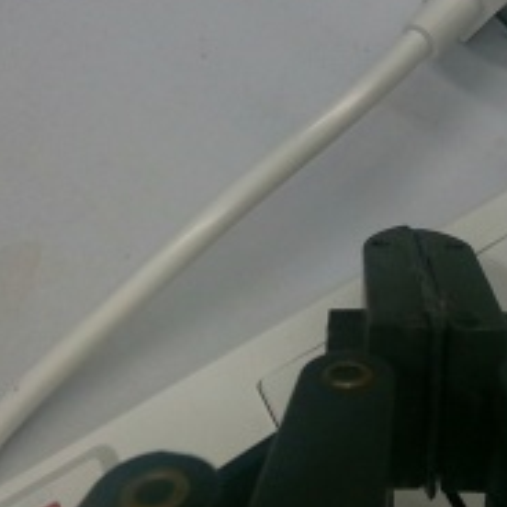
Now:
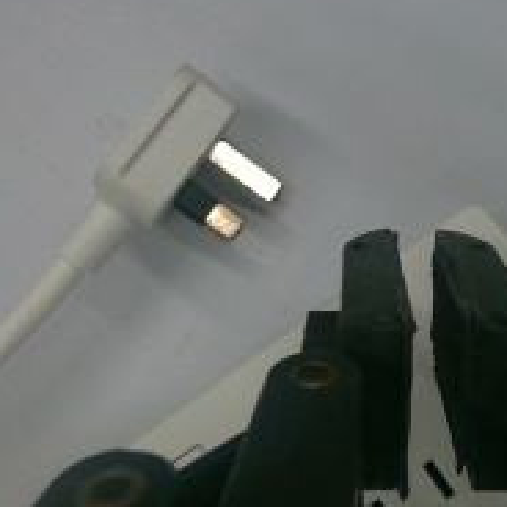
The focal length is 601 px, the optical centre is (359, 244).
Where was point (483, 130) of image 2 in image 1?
out of view
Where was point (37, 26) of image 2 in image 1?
out of view
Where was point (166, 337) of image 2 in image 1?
[477, 142]
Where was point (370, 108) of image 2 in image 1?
out of view
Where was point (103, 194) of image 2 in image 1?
out of view
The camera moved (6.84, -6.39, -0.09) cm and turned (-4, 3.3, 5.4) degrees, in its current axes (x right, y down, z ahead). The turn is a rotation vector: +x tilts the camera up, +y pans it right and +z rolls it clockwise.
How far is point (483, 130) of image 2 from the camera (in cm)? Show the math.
In image 1: out of view, so can't triangulate
Depth ≈ 16.3 cm
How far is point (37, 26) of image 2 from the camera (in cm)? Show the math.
In image 1: out of view, so can't triangulate
Depth ≈ 18.9 cm
